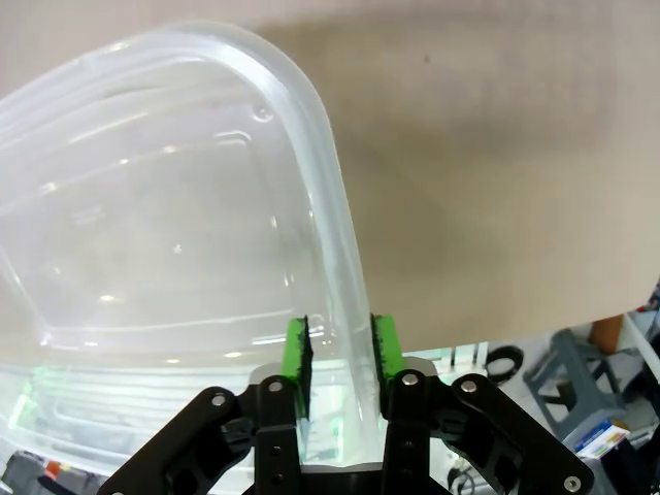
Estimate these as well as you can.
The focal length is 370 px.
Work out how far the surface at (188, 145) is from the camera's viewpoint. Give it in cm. 16.7
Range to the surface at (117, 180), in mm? 176
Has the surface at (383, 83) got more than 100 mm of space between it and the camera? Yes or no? Yes.
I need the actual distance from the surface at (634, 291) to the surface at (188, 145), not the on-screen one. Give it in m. 0.305
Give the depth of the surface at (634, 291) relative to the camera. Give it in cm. 20.9
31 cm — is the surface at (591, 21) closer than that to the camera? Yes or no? Yes.
